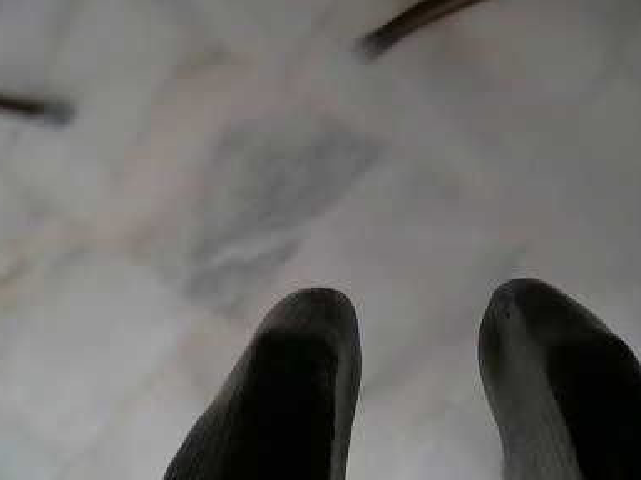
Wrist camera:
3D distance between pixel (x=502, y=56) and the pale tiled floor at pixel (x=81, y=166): 20.1 inches
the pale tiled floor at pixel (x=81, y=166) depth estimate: 33.0 inches
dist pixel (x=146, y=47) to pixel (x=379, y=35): 11.2 inches
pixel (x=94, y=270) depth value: 32.1 inches
